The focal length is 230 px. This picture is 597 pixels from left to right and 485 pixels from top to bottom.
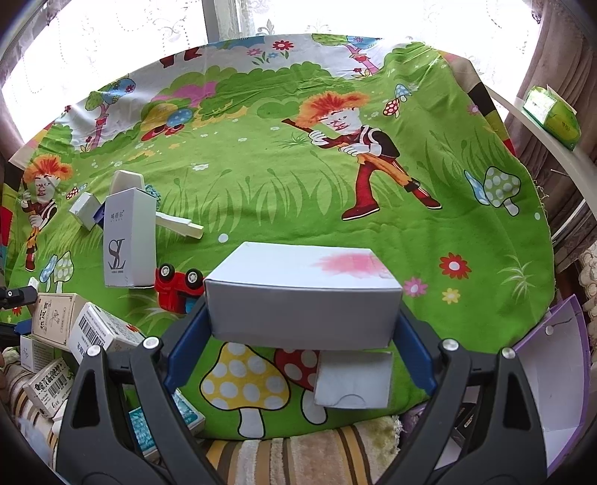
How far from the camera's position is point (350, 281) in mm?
98

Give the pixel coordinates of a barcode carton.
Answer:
(100,331)

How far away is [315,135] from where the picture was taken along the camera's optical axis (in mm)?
300

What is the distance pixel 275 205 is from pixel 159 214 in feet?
0.383

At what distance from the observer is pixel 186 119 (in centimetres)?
35.1

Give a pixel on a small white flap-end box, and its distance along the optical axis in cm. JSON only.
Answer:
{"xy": [353, 378], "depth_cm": 9.8}

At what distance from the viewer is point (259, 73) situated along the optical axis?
365 mm

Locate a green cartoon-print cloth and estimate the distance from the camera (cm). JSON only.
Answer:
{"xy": [261, 194], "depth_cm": 23.4}

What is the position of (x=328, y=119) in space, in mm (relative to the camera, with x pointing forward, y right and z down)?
(319, 41, -171)

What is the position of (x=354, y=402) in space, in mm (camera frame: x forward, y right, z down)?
(91, 26, 86)

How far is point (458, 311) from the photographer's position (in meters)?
0.149

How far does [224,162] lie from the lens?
0.888 ft

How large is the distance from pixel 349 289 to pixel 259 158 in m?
0.225

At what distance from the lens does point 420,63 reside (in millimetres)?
261

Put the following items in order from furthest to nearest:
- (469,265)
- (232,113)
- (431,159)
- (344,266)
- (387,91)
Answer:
(232,113), (387,91), (431,159), (469,265), (344,266)

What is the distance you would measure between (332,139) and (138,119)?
0.399 meters

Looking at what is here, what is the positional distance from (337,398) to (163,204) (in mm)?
255

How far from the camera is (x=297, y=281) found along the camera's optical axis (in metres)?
0.097

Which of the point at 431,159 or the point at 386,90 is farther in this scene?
the point at 386,90

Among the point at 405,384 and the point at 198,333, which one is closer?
the point at 198,333
